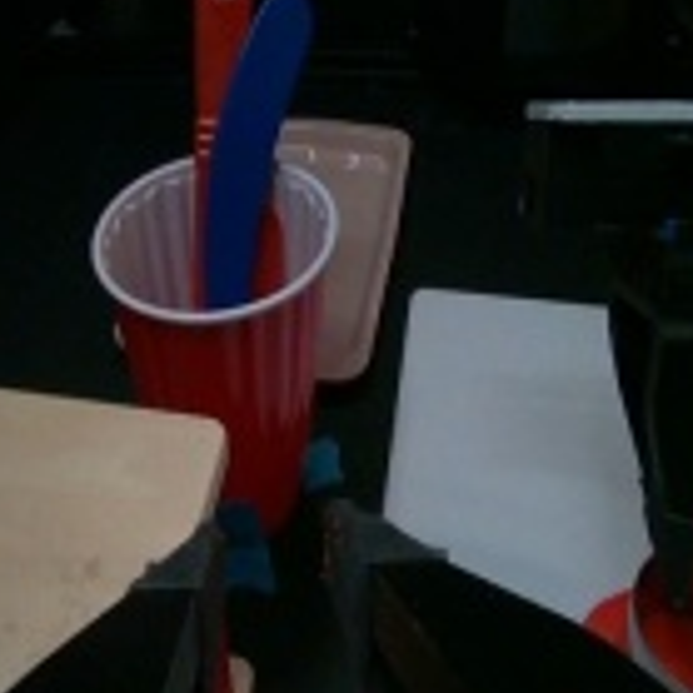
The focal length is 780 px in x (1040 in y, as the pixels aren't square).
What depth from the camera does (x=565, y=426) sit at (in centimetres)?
37.9

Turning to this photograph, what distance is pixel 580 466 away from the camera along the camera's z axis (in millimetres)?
363

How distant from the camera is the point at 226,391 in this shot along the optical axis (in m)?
0.29

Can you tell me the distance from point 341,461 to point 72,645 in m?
0.28

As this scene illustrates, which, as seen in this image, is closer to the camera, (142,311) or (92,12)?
(142,311)

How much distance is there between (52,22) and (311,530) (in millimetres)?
501

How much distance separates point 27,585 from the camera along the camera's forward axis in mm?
199

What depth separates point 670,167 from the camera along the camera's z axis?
221 mm

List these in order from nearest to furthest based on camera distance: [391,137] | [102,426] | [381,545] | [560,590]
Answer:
[381,545], [102,426], [560,590], [391,137]

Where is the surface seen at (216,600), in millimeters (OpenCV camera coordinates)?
(-22, 33, 130)

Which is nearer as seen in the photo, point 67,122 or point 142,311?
point 142,311

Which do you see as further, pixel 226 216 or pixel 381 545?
pixel 226 216

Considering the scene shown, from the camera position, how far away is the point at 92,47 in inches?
25.97

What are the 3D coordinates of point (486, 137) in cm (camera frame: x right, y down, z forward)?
(9.4, -10.6, 55.5)

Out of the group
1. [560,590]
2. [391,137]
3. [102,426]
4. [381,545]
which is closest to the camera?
[381,545]

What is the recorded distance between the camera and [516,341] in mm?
417

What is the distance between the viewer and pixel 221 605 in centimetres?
13.8

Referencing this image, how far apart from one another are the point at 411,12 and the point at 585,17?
158 mm

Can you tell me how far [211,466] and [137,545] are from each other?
2.9 cm

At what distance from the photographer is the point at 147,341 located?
10.99 inches

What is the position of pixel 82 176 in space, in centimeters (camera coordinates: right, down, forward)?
(-18.8, -9.1, 54.5)

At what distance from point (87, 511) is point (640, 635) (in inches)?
7.22

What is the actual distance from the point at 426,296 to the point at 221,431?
0.23 m
